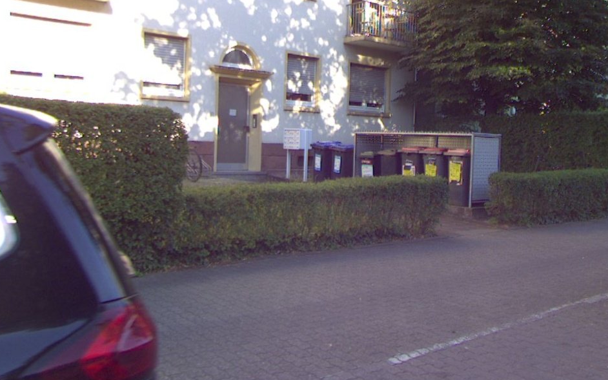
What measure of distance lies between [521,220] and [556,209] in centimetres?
126

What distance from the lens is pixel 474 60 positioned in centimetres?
1680

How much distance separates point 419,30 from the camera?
790 inches

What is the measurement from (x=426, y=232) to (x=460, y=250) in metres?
1.39

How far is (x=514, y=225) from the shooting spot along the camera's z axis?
36.7 feet

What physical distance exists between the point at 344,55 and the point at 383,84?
1.98 meters

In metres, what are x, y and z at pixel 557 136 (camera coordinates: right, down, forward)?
(6.60, -1.35, 16.63)

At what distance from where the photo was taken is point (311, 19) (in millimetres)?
17420

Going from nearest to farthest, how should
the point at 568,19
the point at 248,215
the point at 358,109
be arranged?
the point at 248,215
the point at 568,19
the point at 358,109

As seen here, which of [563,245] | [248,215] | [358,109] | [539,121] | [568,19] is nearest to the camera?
[248,215]

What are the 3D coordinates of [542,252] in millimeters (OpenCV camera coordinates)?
(3189, 801, 8632)

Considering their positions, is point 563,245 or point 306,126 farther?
point 306,126

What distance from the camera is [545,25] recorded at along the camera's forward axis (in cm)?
1656

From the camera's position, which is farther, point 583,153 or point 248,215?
point 583,153

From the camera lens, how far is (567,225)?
11.5 meters

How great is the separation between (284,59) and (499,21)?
5699mm

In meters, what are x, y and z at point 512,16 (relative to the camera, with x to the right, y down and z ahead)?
(5.42, -4.32, 16.44)

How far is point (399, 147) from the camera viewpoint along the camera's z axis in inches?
531

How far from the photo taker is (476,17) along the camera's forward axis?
16113 mm

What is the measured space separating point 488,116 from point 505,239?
9.40 m

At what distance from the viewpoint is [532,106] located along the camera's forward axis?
19.5 m

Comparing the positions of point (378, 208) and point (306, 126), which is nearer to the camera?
point (378, 208)

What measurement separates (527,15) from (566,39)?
2.41m
